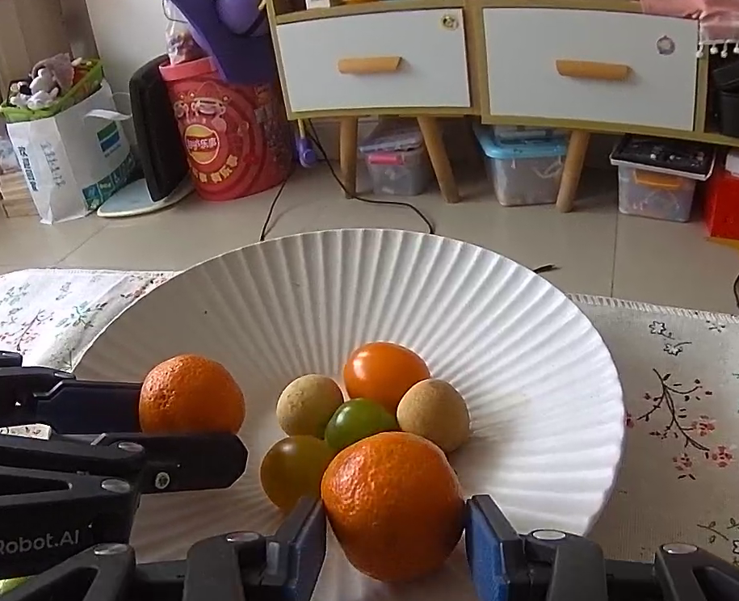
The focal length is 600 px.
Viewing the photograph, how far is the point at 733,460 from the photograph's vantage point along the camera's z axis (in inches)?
7.76

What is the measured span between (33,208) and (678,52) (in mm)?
1666

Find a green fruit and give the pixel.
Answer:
[358,423]

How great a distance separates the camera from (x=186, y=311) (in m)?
0.26

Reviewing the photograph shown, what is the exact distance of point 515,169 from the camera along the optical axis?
3.545ft

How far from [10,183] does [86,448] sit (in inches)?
70.19

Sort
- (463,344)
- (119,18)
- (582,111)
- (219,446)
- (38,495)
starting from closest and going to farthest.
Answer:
(38,495)
(219,446)
(463,344)
(582,111)
(119,18)

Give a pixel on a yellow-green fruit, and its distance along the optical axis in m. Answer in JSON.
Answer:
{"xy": [295, 467], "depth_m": 0.190}

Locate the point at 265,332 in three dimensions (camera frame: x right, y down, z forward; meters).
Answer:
(-0.047, 0.014, 0.266)

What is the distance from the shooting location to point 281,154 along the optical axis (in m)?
1.36

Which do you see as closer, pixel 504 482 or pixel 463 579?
pixel 463 579

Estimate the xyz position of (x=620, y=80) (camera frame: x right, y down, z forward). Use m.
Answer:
(0.403, -0.371, 0.880)

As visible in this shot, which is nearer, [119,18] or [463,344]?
[463,344]

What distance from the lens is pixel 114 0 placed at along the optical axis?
141.6 cm

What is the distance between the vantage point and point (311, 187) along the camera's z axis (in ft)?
4.29

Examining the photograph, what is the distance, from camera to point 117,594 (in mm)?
70

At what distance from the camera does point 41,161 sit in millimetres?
1383

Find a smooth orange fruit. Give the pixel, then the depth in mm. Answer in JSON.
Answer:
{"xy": [384, 373], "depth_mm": 222}

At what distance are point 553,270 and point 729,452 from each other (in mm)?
751

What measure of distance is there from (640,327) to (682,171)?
0.78m
